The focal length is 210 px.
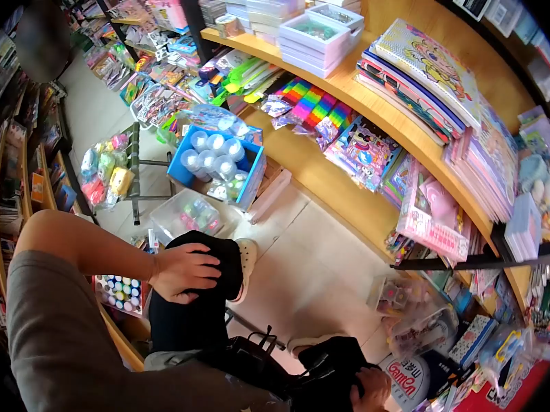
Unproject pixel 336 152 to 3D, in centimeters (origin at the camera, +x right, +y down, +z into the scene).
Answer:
(14.3, -12.4, 46.4)

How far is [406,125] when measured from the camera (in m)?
0.29

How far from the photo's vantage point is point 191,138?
1.790 ft

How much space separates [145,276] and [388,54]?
0.51 m

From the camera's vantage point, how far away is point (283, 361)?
2.242 feet

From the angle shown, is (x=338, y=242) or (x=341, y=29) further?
(x=338, y=242)

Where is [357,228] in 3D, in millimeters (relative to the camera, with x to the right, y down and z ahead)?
(331, 89, 798)

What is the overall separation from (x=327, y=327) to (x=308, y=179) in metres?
0.64

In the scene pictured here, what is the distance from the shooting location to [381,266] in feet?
2.54

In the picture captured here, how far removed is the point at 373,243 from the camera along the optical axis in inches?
30.55

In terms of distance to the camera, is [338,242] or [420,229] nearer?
[420,229]

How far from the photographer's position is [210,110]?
1.445 ft

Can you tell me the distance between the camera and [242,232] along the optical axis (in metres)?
0.85

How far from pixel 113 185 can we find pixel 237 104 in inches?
21.66

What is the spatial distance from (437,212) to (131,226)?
112.6 cm

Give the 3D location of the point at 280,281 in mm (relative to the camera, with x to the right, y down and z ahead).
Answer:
(23, 307, 819)

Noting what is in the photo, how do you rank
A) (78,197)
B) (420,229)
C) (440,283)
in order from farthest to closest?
1. (78,197)
2. (440,283)
3. (420,229)

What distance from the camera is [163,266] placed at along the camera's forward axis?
12.66 inches

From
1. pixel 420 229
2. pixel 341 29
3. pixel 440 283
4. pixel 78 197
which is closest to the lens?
pixel 341 29

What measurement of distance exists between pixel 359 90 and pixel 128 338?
115.7 centimetres

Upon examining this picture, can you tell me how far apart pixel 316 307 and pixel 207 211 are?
603 millimetres

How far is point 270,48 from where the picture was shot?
33.9 centimetres
